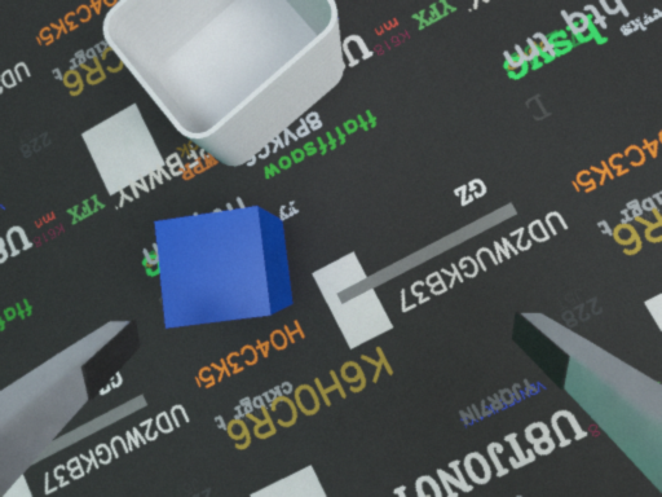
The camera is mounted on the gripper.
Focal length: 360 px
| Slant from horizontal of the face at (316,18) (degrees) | 90 |
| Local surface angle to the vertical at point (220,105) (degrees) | 90 |
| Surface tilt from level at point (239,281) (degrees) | 0 |
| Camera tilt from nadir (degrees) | 6 |
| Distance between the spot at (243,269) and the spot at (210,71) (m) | 0.11 |
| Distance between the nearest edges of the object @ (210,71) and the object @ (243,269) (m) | 0.03 |
